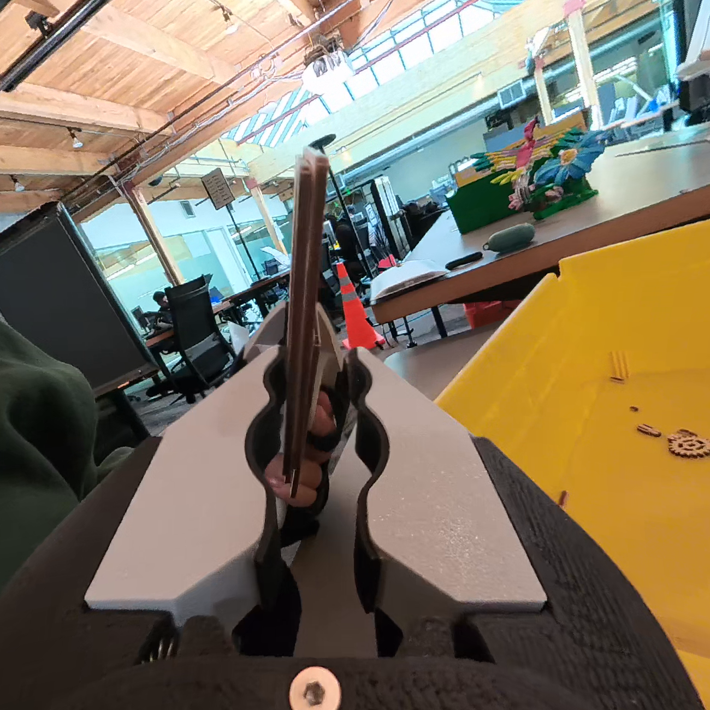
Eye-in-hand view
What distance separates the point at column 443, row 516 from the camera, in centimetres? 7.6 cm
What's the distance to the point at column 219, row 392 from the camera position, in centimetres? 10.7 cm
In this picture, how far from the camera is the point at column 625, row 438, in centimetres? 29.0 cm
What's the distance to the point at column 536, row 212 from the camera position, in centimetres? 80.2 cm
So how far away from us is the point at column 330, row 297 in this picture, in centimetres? 498.4 cm
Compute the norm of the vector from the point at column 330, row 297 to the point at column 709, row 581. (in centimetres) 487.0 cm
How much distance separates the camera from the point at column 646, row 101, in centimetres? 516.9 cm
